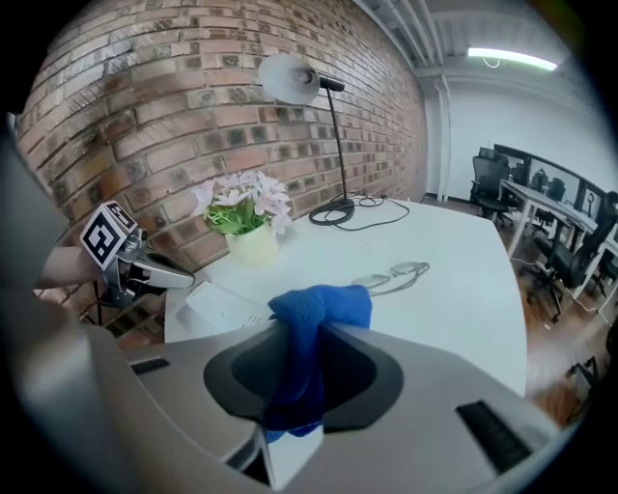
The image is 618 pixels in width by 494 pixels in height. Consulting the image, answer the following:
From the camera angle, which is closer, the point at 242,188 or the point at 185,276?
the point at 185,276

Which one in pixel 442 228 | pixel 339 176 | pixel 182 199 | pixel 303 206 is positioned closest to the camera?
pixel 182 199

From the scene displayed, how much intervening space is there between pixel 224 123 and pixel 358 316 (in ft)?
1.54

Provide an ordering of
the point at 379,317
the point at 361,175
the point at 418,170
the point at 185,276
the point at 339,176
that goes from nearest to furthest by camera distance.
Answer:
the point at 379,317, the point at 185,276, the point at 339,176, the point at 361,175, the point at 418,170

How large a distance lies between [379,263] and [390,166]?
1104 millimetres

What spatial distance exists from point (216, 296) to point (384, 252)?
342mm

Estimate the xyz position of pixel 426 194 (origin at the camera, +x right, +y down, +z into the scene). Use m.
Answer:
(2.707, -1.169, 2.663)

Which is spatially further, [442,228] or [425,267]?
[442,228]

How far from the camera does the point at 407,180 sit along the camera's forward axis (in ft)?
4.50

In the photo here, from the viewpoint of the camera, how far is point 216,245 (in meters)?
0.35

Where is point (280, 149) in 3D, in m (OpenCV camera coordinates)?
(-0.082, -0.295, 0.392)

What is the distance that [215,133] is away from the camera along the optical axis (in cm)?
26.5

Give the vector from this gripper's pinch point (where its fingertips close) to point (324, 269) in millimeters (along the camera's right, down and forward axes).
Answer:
(39, -8, 158)

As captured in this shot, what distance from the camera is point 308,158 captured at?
0.47 m

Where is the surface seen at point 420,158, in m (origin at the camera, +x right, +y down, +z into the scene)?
(1.809, -1.394, 1.767)

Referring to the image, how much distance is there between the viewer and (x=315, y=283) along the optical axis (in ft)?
0.78

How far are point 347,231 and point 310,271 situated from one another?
6.72 inches

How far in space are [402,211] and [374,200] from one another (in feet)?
0.49

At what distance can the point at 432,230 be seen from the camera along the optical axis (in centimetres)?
30.6

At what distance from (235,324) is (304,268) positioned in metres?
0.15

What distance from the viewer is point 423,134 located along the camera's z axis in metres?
1.77

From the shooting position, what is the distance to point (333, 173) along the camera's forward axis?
0.57 meters

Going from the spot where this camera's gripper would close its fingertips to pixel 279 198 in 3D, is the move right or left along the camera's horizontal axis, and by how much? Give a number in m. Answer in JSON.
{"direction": "left", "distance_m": 0.045}

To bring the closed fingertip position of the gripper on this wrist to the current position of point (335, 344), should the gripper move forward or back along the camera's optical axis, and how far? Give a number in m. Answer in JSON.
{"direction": "back", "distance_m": 0.027}

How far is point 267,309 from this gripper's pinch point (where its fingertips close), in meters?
0.12

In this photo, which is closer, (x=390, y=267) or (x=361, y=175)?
(x=390, y=267)

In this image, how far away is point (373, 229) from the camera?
14.20 inches
